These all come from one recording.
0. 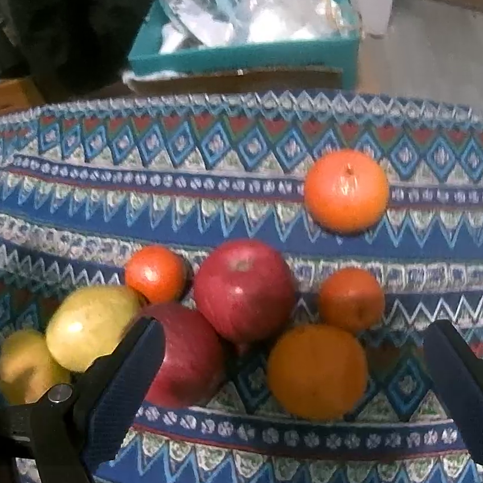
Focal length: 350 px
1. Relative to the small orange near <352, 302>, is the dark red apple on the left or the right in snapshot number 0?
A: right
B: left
B
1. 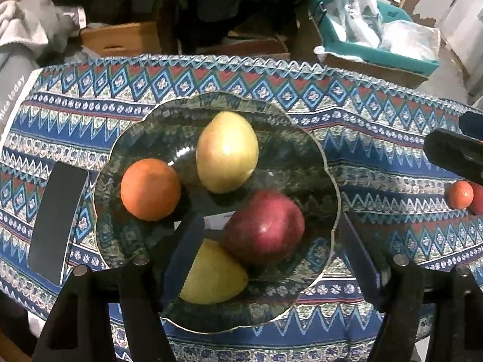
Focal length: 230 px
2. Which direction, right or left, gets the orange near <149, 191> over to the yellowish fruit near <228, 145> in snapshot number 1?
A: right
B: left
A
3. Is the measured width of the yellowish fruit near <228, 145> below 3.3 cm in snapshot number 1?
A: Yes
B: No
B
